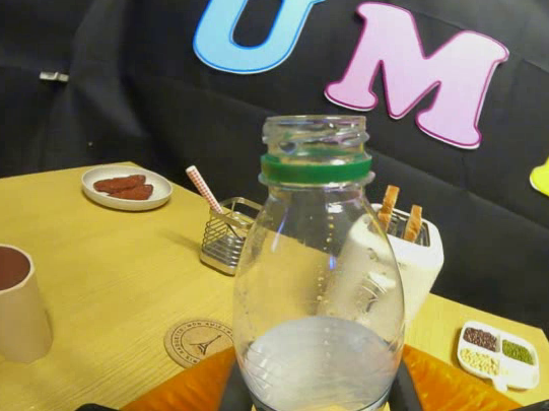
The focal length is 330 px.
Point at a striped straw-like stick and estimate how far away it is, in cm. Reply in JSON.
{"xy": [216, 209], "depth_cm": 45.8}
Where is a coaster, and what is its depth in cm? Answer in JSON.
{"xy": [198, 338], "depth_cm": 33.3}
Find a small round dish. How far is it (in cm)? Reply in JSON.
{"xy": [113, 170], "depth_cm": 68.0}
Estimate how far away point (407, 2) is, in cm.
59.8
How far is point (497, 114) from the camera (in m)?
0.613
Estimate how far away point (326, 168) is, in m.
0.087
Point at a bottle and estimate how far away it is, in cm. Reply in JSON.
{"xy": [316, 292], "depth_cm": 9.0}
